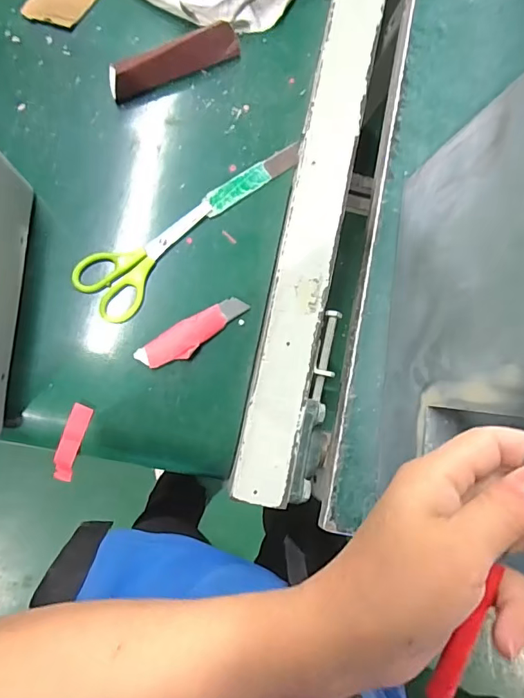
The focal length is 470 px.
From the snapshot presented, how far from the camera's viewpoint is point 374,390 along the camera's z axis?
438 millimetres

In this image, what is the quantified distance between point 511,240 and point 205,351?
243mm

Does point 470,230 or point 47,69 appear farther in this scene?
point 47,69

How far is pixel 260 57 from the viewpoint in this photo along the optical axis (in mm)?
430

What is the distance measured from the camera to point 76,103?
408mm

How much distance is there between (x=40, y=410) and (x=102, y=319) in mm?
89

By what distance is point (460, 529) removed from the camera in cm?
16.3

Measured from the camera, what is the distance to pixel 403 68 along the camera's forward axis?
18.20 inches

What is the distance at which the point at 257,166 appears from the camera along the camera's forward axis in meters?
0.423

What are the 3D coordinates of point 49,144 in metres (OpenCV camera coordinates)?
(-0.182, -0.175, 0.403)

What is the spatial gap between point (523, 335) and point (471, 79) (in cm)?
33.9

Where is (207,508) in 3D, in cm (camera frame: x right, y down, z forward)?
(-11.9, 34.8, 102.8)

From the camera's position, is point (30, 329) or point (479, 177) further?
point (30, 329)

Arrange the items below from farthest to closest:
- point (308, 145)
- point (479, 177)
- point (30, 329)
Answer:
1. point (308, 145)
2. point (30, 329)
3. point (479, 177)

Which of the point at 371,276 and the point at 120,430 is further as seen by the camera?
the point at 371,276

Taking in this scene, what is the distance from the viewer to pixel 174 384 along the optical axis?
15.72 inches

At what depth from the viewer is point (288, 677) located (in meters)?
0.164

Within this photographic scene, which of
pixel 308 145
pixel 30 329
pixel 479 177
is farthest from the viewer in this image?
pixel 308 145

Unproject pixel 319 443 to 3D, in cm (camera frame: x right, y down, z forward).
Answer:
(5.3, 8.7, 43.0)

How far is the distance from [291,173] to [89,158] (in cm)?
17.8

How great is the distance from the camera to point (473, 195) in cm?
32.4

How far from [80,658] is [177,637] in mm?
37

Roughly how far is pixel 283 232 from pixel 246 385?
0.461 feet
